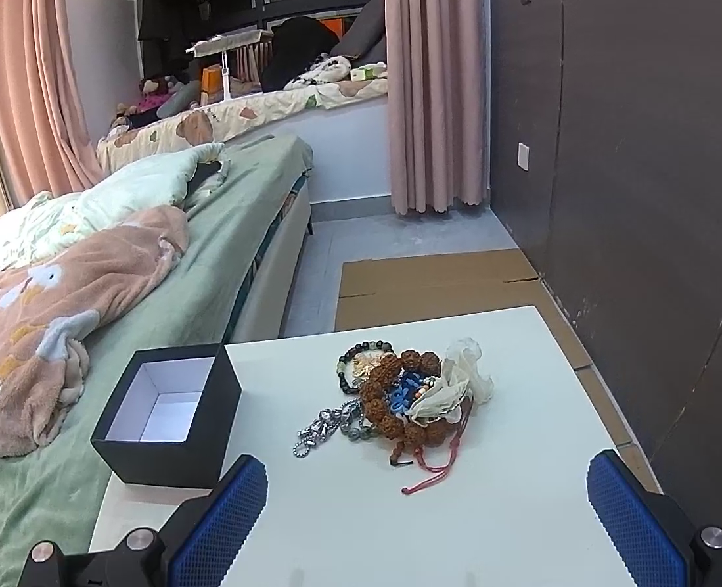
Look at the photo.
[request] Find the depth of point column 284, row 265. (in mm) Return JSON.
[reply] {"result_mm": 1199}
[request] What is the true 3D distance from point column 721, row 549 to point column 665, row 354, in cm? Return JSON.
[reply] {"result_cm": 77.6}
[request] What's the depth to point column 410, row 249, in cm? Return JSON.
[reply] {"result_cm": 161.0}
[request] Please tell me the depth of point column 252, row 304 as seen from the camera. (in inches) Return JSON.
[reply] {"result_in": 34.8}
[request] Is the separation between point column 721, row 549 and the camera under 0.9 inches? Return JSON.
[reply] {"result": false}
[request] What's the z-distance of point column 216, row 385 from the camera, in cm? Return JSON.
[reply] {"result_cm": 33.1}
